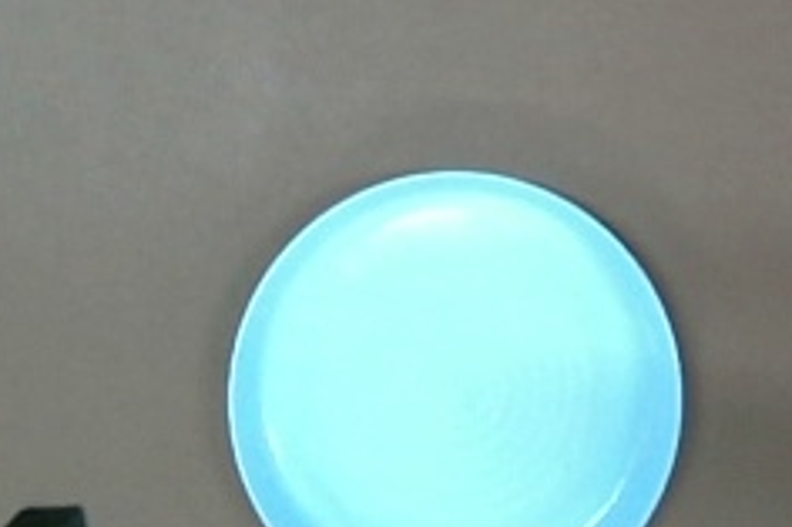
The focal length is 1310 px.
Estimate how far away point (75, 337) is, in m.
0.552
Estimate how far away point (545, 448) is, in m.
0.543
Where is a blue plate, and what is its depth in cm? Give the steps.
Position in the image: (458, 391)
Edges: (229, 399), (679, 399)
Apparent size = 679 − 229 = 450 px
Real size ≈ 18.5 cm
Depth = focal length × real size ÷ apparent size = 1310 × 18.5 ÷ 450 = 53.9 cm
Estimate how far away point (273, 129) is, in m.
0.556
